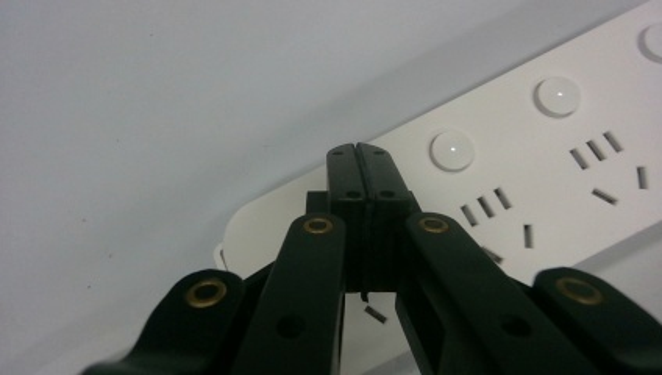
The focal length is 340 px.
greater camera distance (the white table at (156,117), the spot at pixel (405,225)): the white table at (156,117)
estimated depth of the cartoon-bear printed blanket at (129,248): not in this picture
white power strip (x, y): (500,180)
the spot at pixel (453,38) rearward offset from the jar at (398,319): not in the image
round white button in view: Y
